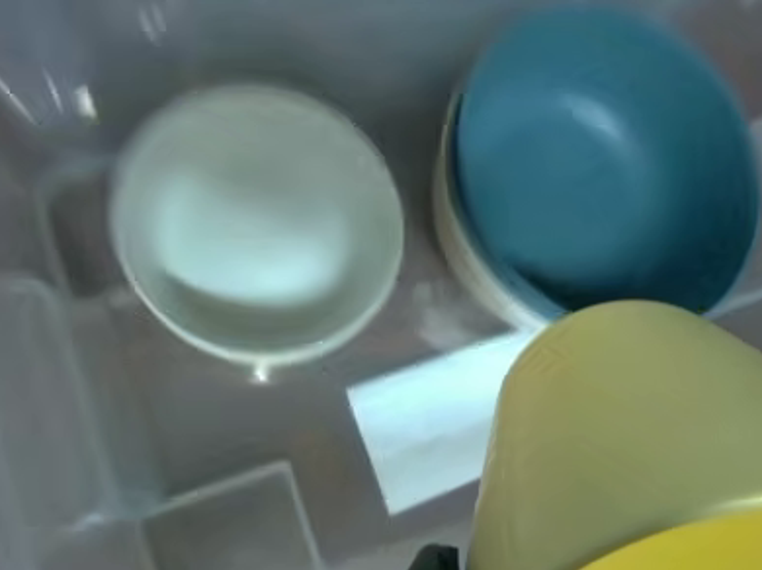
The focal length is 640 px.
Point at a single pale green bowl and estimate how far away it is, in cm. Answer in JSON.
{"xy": [256, 219], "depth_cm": 31.5}
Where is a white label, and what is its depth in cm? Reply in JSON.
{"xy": [432, 424], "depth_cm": 35.6}
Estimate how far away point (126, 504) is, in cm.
30.3
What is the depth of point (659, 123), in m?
0.353
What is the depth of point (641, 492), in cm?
6.9
